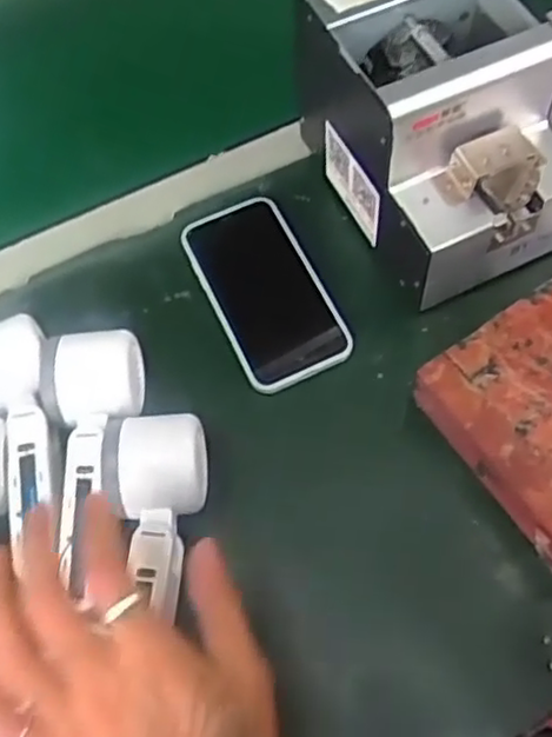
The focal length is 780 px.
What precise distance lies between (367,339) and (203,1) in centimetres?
51.9

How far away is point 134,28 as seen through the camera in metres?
0.870

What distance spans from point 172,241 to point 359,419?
0.188 meters

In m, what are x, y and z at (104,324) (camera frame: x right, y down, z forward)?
(-0.119, -0.031, 0.543)

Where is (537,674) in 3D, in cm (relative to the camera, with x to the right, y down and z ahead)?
(14.2, 16.4, 43.4)

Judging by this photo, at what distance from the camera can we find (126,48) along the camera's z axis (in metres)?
0.912

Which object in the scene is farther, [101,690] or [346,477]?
[346,477]

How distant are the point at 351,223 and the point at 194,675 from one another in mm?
337

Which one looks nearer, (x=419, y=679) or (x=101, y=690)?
(x=101, y=690)

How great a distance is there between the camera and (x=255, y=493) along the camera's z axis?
0.480 meters

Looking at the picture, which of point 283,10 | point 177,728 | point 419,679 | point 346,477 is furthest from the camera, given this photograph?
point 283,10

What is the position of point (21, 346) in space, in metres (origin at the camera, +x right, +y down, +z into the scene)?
(-0.158, -0.014, 0.491)

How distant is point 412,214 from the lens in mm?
471

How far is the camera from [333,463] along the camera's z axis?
493 mm

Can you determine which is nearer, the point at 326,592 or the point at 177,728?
the point at 177,728

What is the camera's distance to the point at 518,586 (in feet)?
1.489

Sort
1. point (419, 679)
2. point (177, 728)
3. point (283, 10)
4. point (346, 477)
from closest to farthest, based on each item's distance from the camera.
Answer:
1. point (177, 728)
2. point (419, 679)
3. point (346, 477)
4. point (283, 10)

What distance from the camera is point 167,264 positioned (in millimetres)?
555

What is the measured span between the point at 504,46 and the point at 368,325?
19.4 centimetres

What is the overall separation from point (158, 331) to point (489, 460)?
235 millimetres

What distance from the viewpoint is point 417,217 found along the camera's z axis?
470mm

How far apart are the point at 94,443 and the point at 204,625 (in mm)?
137

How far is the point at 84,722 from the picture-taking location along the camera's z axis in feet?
1.092
